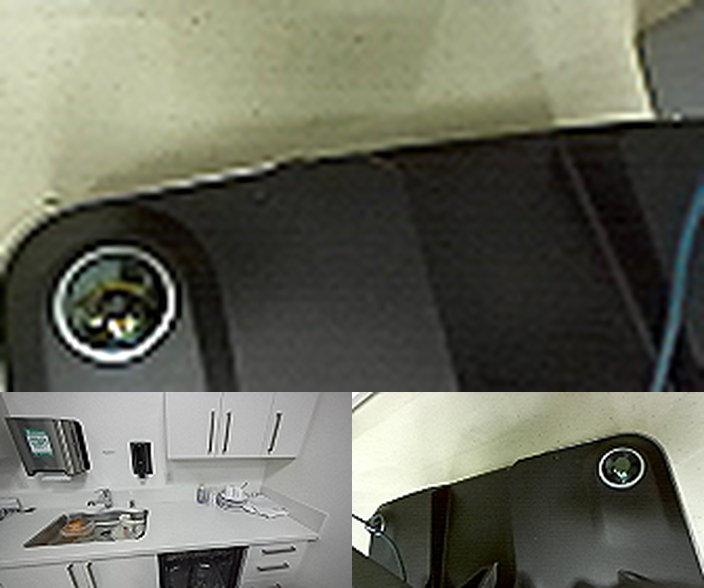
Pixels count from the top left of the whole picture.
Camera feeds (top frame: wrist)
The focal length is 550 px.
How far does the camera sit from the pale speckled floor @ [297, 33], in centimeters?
64.1 centimeters
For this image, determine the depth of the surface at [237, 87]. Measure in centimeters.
60.3 centimeters
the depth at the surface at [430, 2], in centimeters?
72.2 centimeters
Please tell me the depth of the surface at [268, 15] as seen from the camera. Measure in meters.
0.630 meters
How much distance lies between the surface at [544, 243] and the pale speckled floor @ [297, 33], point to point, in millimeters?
384 millimeters
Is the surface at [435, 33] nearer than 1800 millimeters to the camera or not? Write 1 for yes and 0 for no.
1
